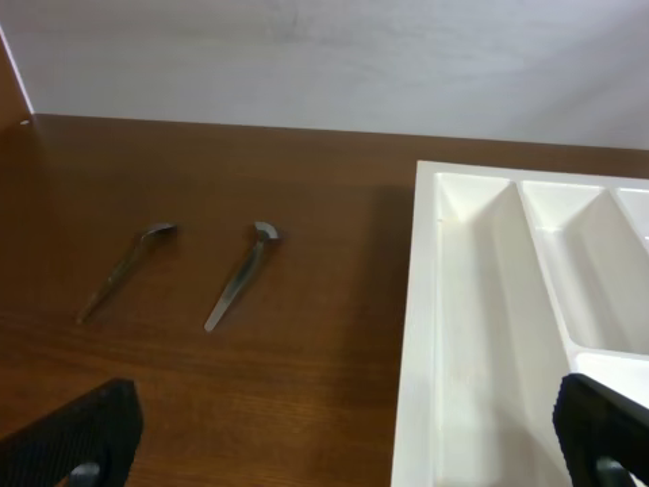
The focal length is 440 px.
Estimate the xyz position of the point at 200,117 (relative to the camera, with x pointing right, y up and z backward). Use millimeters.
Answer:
(-175, 180, -637)

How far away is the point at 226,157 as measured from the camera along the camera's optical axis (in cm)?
55.1

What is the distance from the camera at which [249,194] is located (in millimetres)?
480

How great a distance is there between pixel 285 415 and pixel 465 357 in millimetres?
128

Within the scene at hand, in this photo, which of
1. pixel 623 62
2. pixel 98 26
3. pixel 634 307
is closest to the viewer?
pixel 634 307

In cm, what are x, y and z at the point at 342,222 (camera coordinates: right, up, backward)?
(1.9, 2.1, -43.3)

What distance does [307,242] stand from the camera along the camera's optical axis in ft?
1.34

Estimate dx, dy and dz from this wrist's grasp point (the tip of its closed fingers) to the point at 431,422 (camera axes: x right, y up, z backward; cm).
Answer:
(4.5, -5.0, -10.7)

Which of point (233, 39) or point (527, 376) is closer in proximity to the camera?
point (527, 376)

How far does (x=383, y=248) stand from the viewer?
39.7 cm

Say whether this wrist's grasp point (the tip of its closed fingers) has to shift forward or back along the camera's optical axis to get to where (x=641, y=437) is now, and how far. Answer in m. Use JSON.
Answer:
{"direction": "back", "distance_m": 0.029}

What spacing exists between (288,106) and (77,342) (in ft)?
1.33

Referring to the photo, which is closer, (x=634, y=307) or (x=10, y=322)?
(x=634, y=307)

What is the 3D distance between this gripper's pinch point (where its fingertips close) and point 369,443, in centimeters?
17.7

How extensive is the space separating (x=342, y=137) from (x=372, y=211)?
186 mm

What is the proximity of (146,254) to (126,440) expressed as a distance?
32.8 centimetres

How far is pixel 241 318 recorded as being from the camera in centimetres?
33.2

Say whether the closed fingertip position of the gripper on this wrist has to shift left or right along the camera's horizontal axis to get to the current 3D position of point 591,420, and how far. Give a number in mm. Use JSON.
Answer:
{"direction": "right", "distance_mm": 45}

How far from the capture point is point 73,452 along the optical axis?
0.250 feet

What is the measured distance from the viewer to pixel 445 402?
0.27 m

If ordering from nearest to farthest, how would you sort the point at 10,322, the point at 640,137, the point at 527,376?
the point at 527,376, the point at 10,322, the point at 640,137

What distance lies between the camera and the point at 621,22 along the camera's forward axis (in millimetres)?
479

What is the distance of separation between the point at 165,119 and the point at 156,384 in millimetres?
466

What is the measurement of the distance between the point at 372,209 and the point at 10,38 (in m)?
0.57

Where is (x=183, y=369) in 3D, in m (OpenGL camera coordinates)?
(-0.093, -0.084, -0.296)

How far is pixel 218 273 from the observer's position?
375 mm
